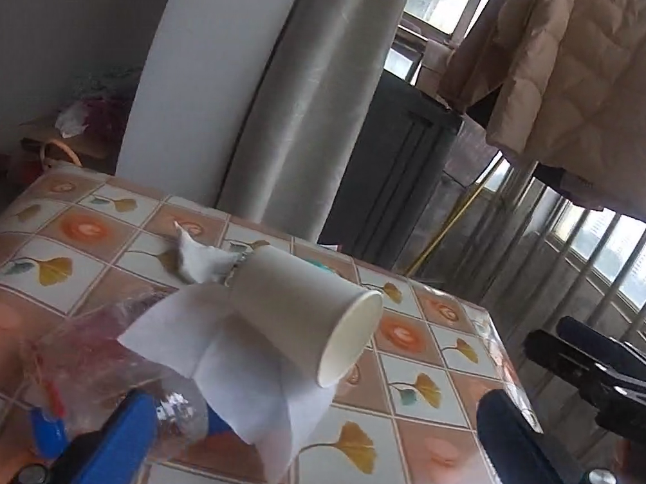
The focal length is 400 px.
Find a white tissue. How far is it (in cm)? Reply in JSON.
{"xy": [191, 331], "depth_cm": 23.4}
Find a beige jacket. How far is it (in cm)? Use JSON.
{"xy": [585, 32], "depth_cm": 69.2}
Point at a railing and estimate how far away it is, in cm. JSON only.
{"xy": [520, 264], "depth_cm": 153.9}
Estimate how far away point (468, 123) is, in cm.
137.0
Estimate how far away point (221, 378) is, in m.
0.220
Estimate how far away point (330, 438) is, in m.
0.306
